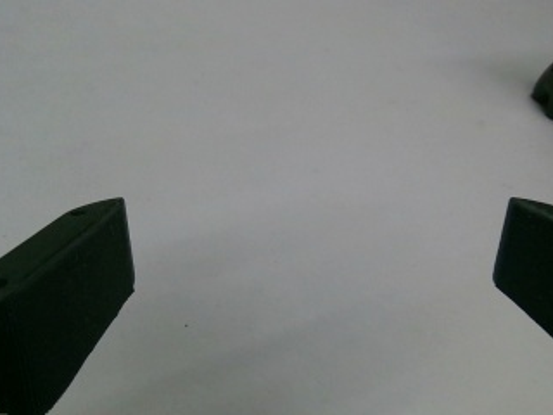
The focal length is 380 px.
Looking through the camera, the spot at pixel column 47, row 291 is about 6.5 cm away.
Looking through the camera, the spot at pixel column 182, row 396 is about 14.7 cm away.
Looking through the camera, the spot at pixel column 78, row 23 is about 25.6 cm away.
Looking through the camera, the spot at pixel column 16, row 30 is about 24.2 cm away.
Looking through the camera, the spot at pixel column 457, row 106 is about 28.9 cm away.
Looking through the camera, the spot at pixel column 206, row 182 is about 20.6 cm away.
